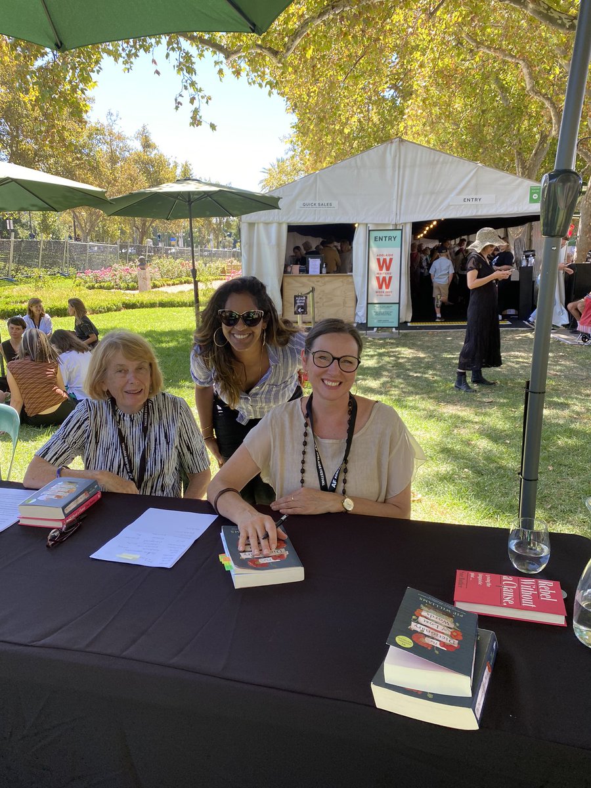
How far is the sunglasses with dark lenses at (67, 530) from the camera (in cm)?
174.8
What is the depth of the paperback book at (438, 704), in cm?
100.0
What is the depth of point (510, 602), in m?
1.337
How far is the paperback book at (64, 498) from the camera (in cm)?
186.1
